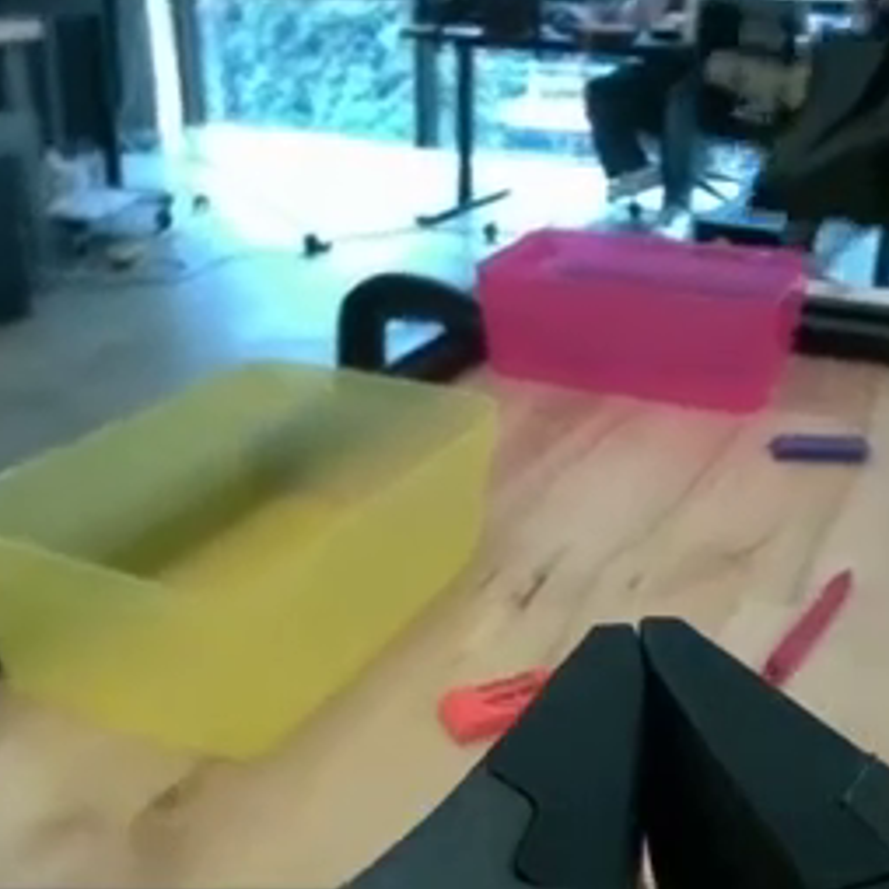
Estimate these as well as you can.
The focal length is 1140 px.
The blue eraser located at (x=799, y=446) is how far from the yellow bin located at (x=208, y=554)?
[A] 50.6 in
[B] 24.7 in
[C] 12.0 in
[C]
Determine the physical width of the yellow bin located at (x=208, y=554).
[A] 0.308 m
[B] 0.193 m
[B]
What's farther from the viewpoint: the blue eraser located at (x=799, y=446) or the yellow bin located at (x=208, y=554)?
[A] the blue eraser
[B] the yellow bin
[A]
